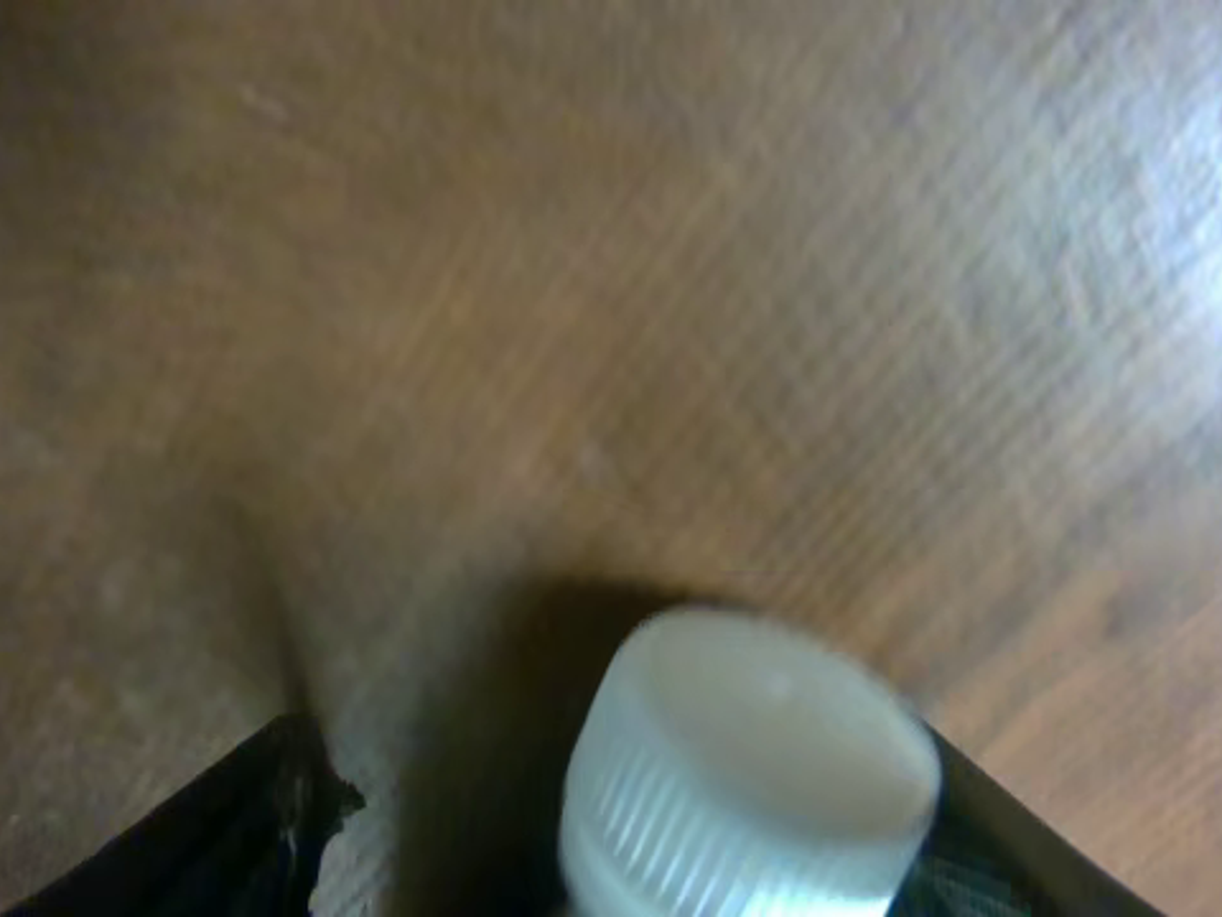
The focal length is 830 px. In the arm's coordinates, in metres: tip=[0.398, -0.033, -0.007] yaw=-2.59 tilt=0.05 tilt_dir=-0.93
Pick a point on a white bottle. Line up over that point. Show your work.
White bottle: pixel (752, 790)
Where the gripper would land: (553, 740)
Gap right in the image ≈ 0.017 m
Gap up in the image ≈ 0.013 m (as if seen from straight overhead; perspective puts the point's pixel below the landing spot)
Image right, in the arm's axes = (cos(yaw), sin(yaw)) = (cos(-2.59), sin(-2.59)) = (-0.852, -0.524)
Image up, in the arm's axes = (-sin(yaw), cos(yaw)) = (0.524, -0.852)
Move = gap right × image right + gap up × image up = 0.017 × (-0.852, -0.524) + 0.013 × (0.524, -0.852) = (-0.008, -0.020) m
New position = tip + move = (0.398, -0.033) + (-0.008, -0.020) = (0.390, -0.053) m
Length of the move = √((-0.008)² + (-0.020)²) = 0.022 m
Lined up already (within 0.02 m)? 0.022 ≥ 0.02, so no
